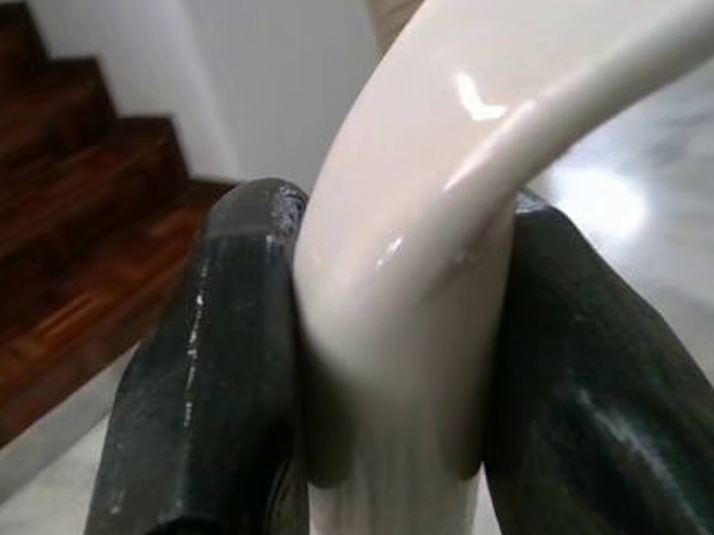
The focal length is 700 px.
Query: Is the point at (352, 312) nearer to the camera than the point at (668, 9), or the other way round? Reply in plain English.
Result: Out of the point at (668, 9) and the point at (352, 312), closest to the camera is the point at (352, 312).
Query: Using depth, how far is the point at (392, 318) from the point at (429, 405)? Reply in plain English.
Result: Between the point at (392, 318) and the point at (429, 405), the distance is 1.1 centimeters.
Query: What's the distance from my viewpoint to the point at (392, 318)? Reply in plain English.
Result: Judging by eye, the point at (392, 318) is 6.0 centimeters from the camera.
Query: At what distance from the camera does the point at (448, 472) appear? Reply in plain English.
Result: Relative to the camera, the point at (448, 472) sits at a depth of 7.6 centimeters.
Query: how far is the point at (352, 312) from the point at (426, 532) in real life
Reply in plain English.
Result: The real-world distance between the point at (426, 532) and the point at (352, 312) is approximately 3.6 centimeters.
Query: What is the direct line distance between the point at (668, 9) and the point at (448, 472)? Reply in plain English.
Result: A straight line from the point at (668, 9) to the point at (448, 472) would be 5.8 centimeters long.
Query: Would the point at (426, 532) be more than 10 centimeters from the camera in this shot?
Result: no
